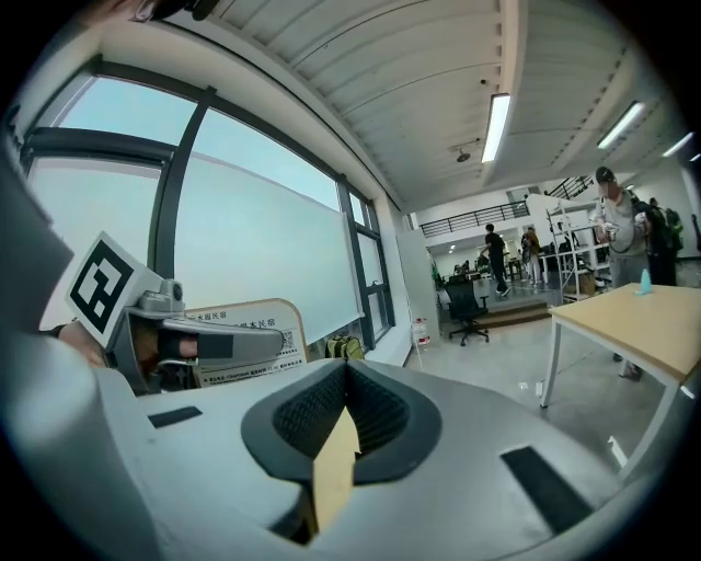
**Question:** What is the true 3D distance from the card stand at <276, 311> to the spot at pixel <217, 259>?
(A) 65.2 inches (B) 33.3 inches (C) 17.0 inches
**Answer:** (B) 33.3 inches

**Question:** If you measured from the camera, would the card stand at <276, 311> or the spot at pixel <448, 156> be closer?
(A) the spot at pixel <448, 156> (B) the card stand at <276, 311>
**Answer:** (B) the card stand at <276, 311>

**Question:** Looking at this photo, is the spot at pixel <248, 217> or the spot at pixel <271, 329> farther from where the picture was taken?
(A) the spot at pixel <271, 329> (B) the spot at pixel <248, 217>
**Answer:** (B) the spot at pixel <248, 217>

**Question:** In three-dimensional space, how far apart are the spot at pixel <248, 217> and the spot at pixel <326, 198>?
(A) 21.1 inches (B) 42.0 inches
**Answer:** (B) 42.0 inches

**Question:** Hey, which is nearer the camera, the spot at pixel <217, 259> or the spot at pixel <358, 221>?
(A) the spot at pixel <217, 259> (B) the spot at pixel <358, 221>
**Answer:** (A) the spot at pixel <217, 259>

